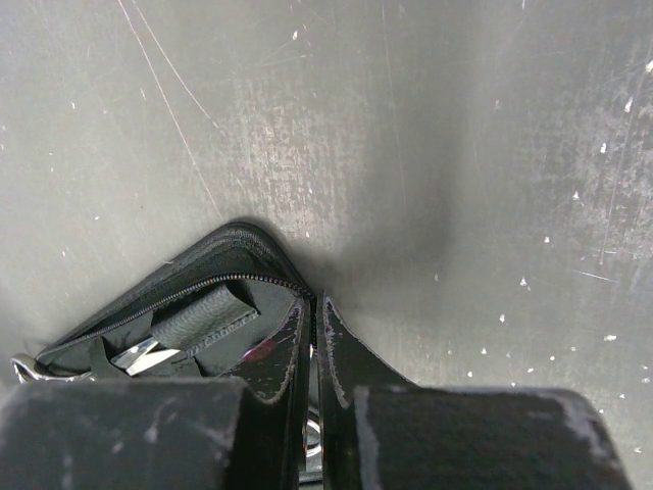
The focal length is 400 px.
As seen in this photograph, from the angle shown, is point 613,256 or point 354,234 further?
point 354,234

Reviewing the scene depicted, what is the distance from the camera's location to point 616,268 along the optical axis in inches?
4.41

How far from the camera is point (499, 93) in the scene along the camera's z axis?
0.104 metres

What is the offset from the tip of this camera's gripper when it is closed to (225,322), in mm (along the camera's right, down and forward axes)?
(-37, 10, 15)

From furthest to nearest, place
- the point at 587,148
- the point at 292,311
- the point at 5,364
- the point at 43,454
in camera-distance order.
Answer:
1. the point at 5,364
2. the point at 292,311
3. the point at 587,148
4. the point at 43,454

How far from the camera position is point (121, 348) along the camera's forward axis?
196 mm

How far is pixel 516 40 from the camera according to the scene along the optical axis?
0.098 metres

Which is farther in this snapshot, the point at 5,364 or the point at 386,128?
the point at 5,364

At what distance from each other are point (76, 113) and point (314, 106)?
0.340 ft

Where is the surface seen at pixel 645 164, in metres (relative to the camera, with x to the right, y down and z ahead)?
(0.080, -0.021, 0.100)

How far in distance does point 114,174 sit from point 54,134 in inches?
1.29

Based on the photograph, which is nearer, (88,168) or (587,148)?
(587,148)

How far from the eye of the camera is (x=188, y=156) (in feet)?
0.486

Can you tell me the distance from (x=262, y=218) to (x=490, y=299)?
0.084 metres

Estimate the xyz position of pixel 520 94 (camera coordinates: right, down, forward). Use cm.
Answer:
(5.0, -4.0, 10.3)

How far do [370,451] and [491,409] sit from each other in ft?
0.034

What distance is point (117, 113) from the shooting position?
15.1 centimetres

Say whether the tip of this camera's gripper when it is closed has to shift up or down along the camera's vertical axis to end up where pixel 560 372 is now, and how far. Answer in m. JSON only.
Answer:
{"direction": "down", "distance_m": 0.021}

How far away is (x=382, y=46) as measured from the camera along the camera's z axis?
0.360 ft

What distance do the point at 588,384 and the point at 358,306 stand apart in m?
0.080

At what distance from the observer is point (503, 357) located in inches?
5.39

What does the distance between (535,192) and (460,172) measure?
0.069ft

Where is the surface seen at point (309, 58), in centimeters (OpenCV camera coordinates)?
(-0.5, -5.6, 11.8)

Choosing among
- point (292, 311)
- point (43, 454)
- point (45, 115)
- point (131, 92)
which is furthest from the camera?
point (45, 115)

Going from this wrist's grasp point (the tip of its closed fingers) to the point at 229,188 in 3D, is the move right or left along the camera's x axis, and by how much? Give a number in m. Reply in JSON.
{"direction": "left", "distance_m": 0.032}

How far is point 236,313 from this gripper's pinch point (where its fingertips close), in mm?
35

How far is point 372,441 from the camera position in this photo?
31 millimetres
